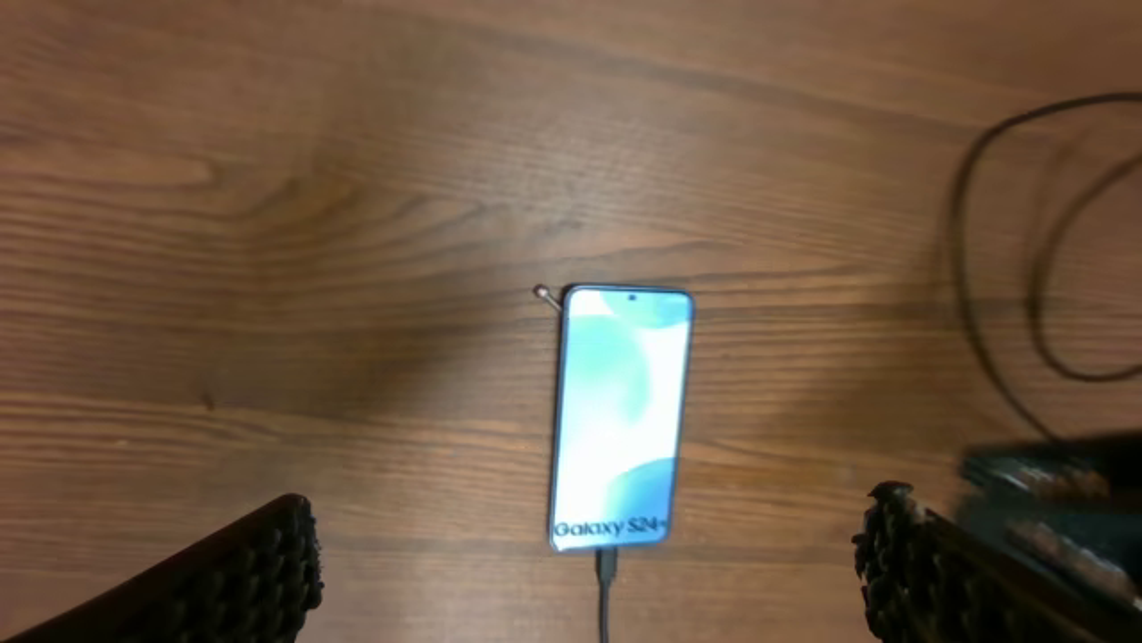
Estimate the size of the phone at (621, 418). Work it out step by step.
True size ≈ 15.7 cm
Opposite edges: (614, 545), (630, 287)
Apparent size = √((630 − 614)² + (545 − 287)²) = 258 px
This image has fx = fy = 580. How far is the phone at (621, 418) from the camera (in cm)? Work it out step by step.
Depth = focal length × true size ÷ apparent size = 580 × 15.7 ÷ 258 = 35.3 cm
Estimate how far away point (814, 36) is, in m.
0.33
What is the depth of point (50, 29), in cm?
25.7
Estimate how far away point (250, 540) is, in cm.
8.1
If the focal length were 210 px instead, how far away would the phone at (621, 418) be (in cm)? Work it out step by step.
Depth = focal length × true size ÷ apparent size = 210 × 15.7 ÷ 258 = 12.8 cm
